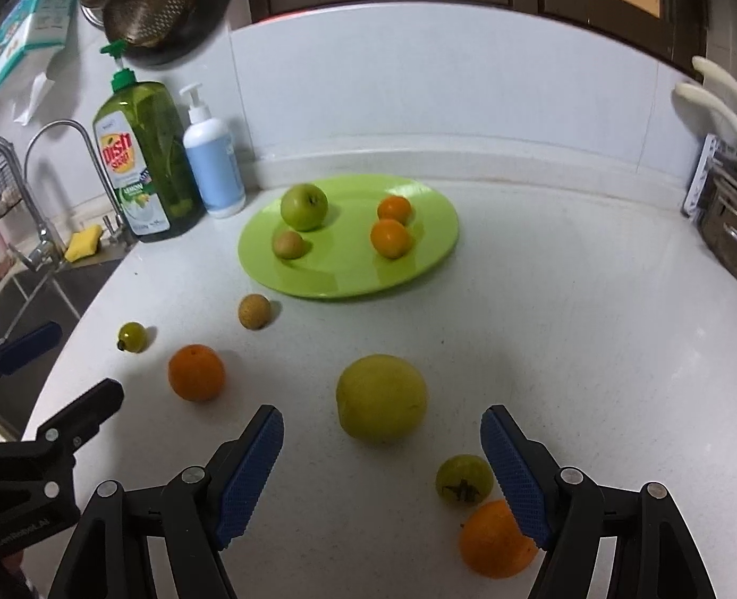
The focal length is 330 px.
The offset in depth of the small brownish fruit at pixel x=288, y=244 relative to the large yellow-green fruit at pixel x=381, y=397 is 139 mm.
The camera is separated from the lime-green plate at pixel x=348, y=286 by 256 mm.
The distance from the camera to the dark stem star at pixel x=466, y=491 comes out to 133 mm.
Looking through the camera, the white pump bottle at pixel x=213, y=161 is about 345 mm away.
